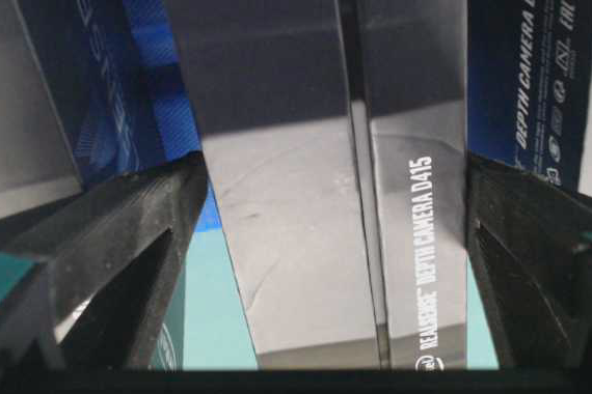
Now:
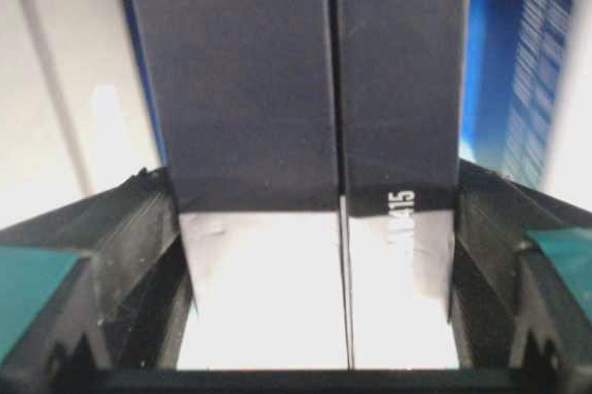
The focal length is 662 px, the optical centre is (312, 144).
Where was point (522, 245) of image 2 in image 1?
on the gripper
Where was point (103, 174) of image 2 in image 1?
hidden
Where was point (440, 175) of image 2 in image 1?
moved
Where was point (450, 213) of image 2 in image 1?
moved
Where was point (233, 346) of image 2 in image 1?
out of view
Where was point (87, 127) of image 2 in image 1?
hidden
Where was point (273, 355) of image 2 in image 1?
out of view
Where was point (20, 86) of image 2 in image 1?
out of view
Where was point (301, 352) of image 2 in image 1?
out of view
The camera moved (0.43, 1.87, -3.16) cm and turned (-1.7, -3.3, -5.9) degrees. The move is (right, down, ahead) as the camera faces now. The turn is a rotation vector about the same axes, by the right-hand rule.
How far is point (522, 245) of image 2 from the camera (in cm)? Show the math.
Match in image 1: it moves with the camera, so can't triangulate
Depth ≈ 10.4 cm
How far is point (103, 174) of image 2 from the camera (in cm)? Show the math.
Match in image 1: hidden, so can't triangulate
Depth ≈ 18.5 cm
